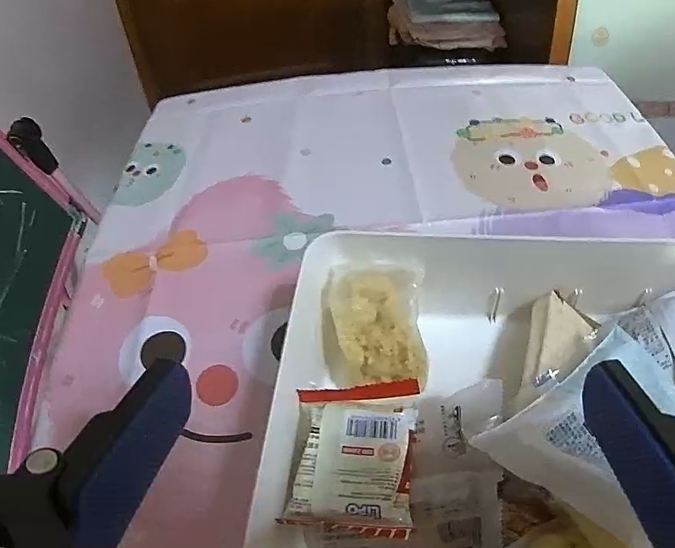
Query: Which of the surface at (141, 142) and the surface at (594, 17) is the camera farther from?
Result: The surface at (594, 17) is the farther one.
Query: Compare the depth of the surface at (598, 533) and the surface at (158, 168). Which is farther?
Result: That would be the surface at (158, 168).
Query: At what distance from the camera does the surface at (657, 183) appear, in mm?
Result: It's roughly 407 millimeters from the lens.
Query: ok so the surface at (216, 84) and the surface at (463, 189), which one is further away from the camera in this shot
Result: The surface at (216, 84).
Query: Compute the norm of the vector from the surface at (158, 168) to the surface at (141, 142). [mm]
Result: approx 79 millimeters
